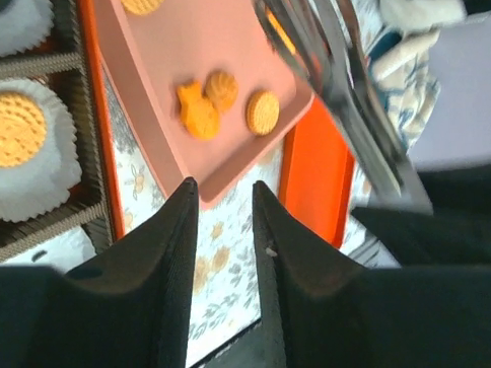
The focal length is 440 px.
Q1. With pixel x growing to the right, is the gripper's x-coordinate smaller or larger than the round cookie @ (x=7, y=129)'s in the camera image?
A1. larger

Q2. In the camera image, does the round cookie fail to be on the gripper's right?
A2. yes

